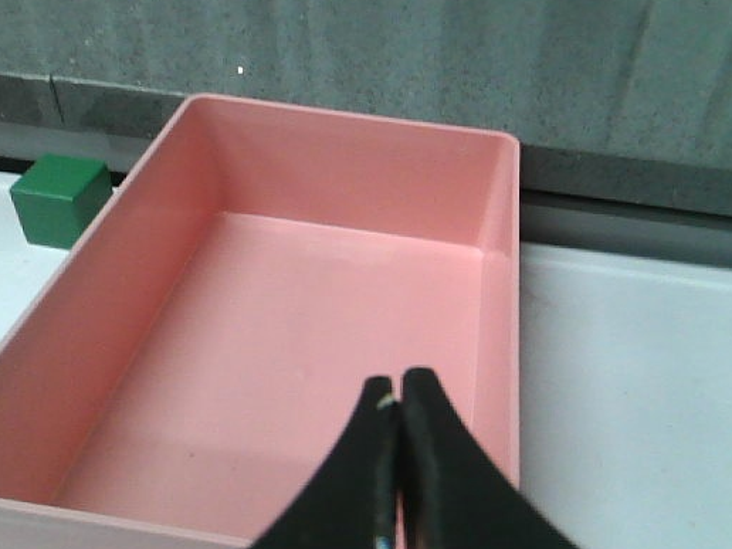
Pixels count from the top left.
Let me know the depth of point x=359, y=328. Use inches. 18.5 inches
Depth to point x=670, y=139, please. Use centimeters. 49.9 centimeters
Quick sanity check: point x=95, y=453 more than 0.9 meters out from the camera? no
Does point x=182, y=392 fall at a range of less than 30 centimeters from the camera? no
